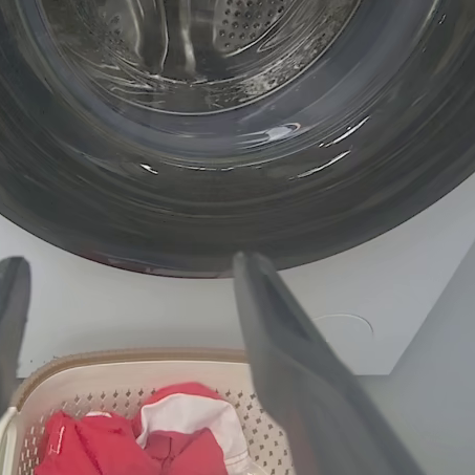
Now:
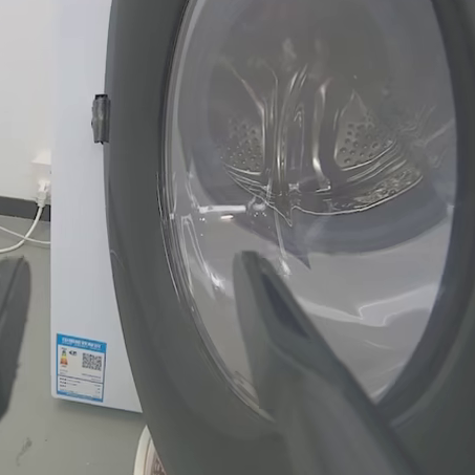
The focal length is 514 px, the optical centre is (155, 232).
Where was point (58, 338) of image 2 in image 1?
out of view
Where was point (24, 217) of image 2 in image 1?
out of view
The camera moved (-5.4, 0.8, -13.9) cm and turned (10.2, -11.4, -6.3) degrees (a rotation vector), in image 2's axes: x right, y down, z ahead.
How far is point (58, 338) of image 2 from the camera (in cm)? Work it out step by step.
Same point in image 1: out of view, so can't triangulate
Estimated depth ~ 67.5 cm
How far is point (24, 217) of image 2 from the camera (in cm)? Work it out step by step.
Same point in image 1: out of view, so can't triangulate
Estimated depth ~ 127.4 cm
